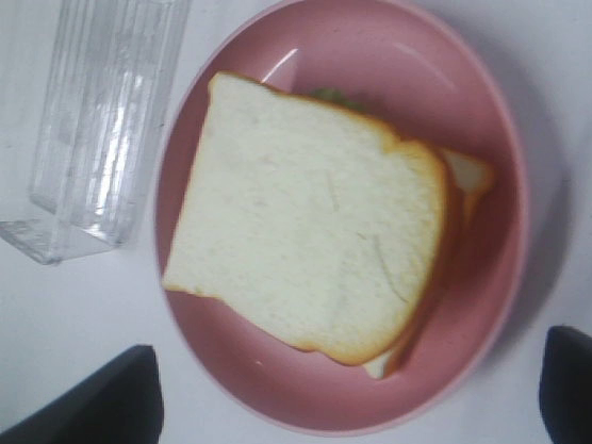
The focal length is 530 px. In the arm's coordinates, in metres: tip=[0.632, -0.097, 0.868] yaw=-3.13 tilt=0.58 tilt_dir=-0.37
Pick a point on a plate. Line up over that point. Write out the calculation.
Plate: pixel (389, 53)
Where the gripper would land: (488, 268)
Gap right in the image ≈ -0.054 m
Gap up in the image ≈ 0.095 m
Image right, in the arm's axes = (cos(yaw), sin(yaw)) = (cos(-3.13), sin(-3.13)) = (-1.000, -0.012)
Image up, in the arm's axes = (-sin(yaw), cos(yaw)) = (0.012, -1.000)
Move = gap right × image right + gap up × image up = -0.054 × (-1.000, -0.012) + 0.095 × (0.012, -1.000) = (0.055, -0.094) m
Target = tip + move = (0.632, -0.097) + (0.055, -0.094) = (0.687, -0.191) m
Length of the move = √(0.055² + (-0.094)²) = 0.109 m
Already lined up (within 0.02 m)? 0.109 ≥ 0.02, so no
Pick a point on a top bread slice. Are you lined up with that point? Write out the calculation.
Top bread slice: pixel (315, 220)
Where the gripper would land: (488, 268)
Gap right in the image ≈ -0.064 m
Gap up in the image ≈ 0.021 m
Image right, in the arm's axes = (cos(yaw), sin(yaw)) = (cos(-3.13), sin(-3.13)) = (-1.000, -0.012)
Image up, in the arm's axes = (-sin(yaw), cos(yaw)) = (0.012, -1.000)
Move = gap right × image right + gap up × image up = -0.064 × (-1.000, -0.012) + 0.021 × (0.012, -1.000) = (0.064, -0.020) m
Target = tip + move = (0.632, -0.097) + (0.064, -0.020) = (0.696, -0.117) m
Length of the move = √(0.064² + (-0.020)²) = 0.067 m
Lined up (within 0.02 m)? 0.067 ≥ 0.02, so no
